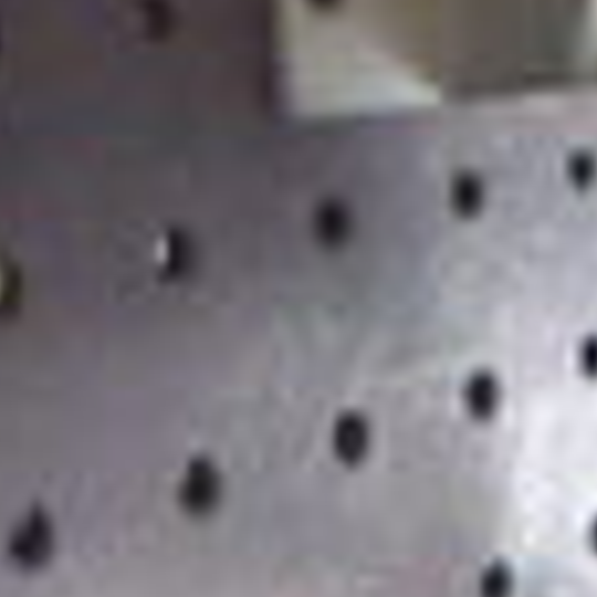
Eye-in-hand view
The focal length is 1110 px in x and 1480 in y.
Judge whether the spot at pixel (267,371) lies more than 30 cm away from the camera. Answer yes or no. No
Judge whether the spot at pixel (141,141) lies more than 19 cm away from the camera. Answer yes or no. No
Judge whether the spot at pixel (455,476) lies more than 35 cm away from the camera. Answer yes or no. No
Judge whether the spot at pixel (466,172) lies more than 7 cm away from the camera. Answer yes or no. Yes
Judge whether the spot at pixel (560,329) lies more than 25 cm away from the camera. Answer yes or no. No
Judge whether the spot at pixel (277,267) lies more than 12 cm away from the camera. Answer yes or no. Yes
